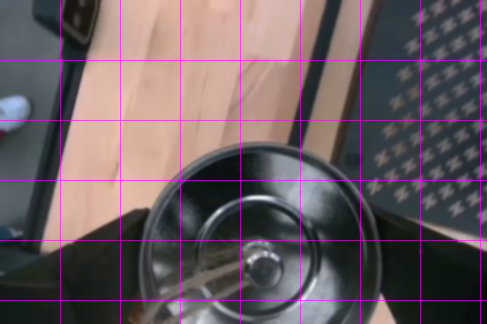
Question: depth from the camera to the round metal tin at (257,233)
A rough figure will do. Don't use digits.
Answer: Ten centimetres.

